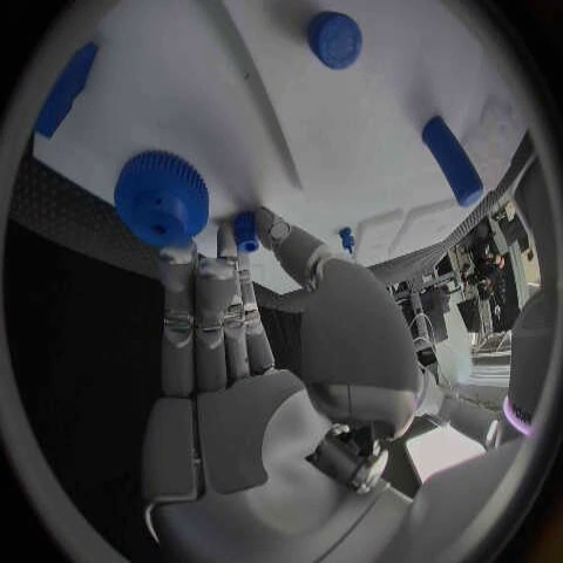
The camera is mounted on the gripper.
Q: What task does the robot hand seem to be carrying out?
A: Picking up a small part
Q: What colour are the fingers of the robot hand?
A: The fingers are grey.
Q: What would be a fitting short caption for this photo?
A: Robot hand reaching among plastic parts
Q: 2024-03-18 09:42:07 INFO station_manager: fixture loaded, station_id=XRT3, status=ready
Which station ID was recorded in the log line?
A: XRT3
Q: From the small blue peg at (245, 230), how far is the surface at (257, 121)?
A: 6.2 cm
